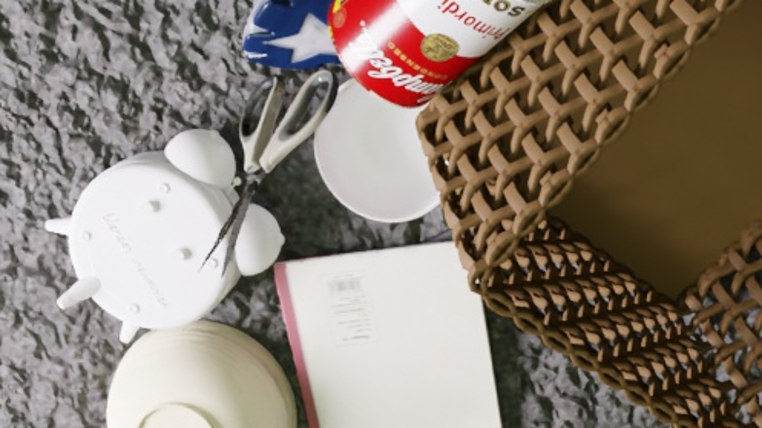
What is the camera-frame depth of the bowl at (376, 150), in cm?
98.5
